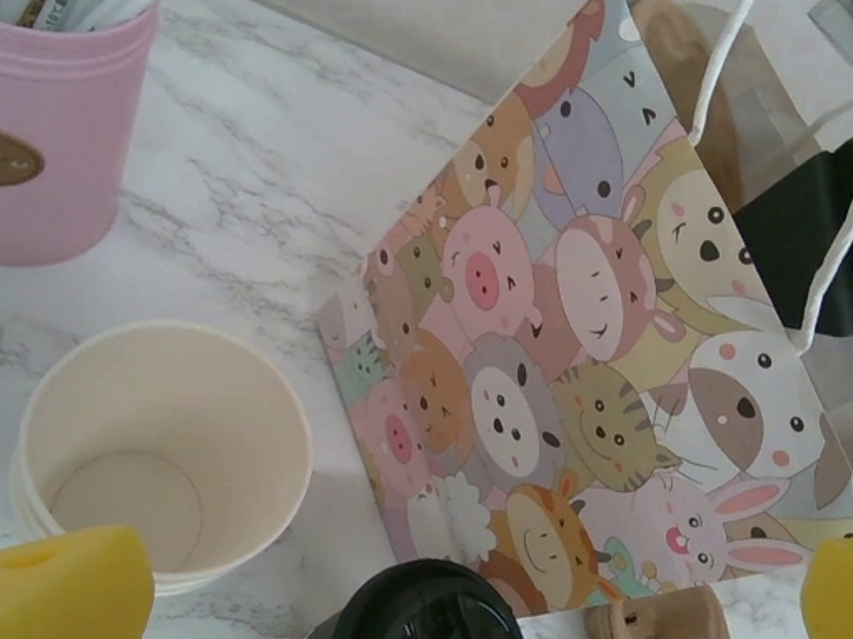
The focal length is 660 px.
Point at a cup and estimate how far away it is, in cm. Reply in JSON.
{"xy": [164, 429], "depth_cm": 27.9}
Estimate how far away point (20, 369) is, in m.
0.321
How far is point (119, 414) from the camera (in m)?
0.259
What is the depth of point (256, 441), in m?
0.257
